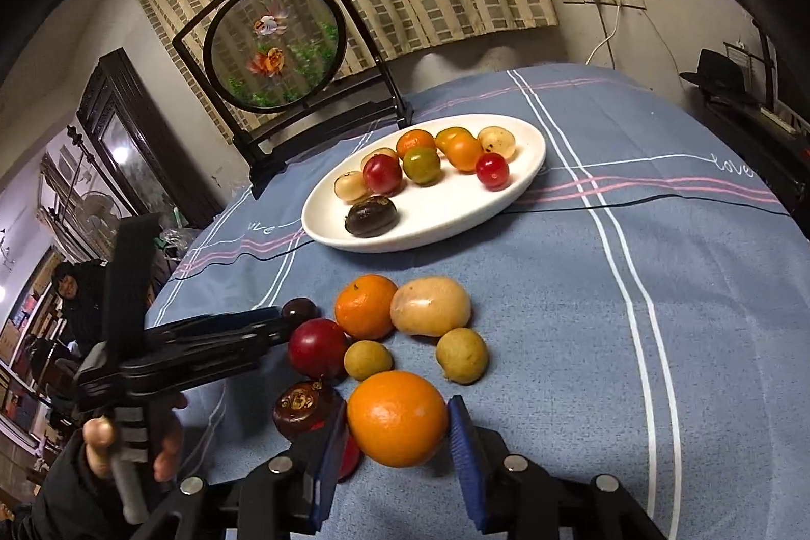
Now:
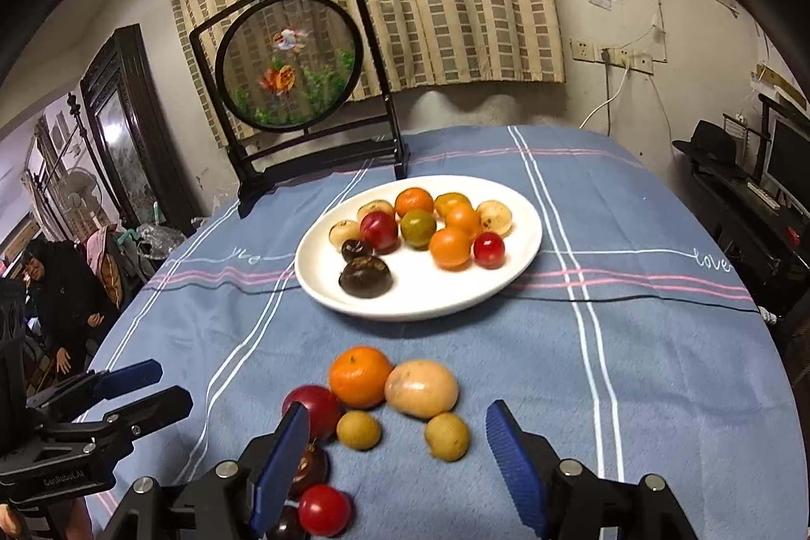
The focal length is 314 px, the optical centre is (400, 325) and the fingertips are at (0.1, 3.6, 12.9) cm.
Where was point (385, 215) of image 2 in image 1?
[385, 157]
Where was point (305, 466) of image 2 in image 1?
[310, 405]
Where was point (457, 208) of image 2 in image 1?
[457, 139]
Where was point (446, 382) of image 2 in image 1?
[454, 293]
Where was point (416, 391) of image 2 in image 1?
[422, 306]
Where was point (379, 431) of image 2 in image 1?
[389, 361]
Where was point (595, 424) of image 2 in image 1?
[632, 328]
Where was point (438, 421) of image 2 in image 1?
[448, 337]
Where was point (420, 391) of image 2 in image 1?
[426, 306]
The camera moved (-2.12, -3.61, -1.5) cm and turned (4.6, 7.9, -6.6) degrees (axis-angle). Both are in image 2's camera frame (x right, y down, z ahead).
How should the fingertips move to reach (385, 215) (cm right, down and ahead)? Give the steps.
Match in image 1: (385, 157)
Lens distortion: too large to triangulate
Estimated depth ≈ 30.8 cm
Right of the camera ≈ -1.5 cm
Down from the camera ≈ -11.3 cm
From the fingertips = (right, down, depth) − fingertips = (-1.5, -11.3, 30.8) − (0.1, 3.6, 12.9) = (-1.6, -14.9, 17.9) cm
Would closing now pinch that exact spot? no
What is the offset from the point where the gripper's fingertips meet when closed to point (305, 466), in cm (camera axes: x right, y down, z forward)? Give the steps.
Match in image 1: (310, 405)
Lens distortion: too large to triangulate
Estimated depth ≈ 17.4 cm
Right of the camera ≈ -5.9 cm
Down from the camera ≈ 8.7 cm
From the fingertips = (right, down, depth) − fingertips = (-5.9, 8.7, 17.4) − (0.1, 3.6, 12.9) = (-6.0, 5.1, 4.5) cm
Would closing now pinch that exact spot? no
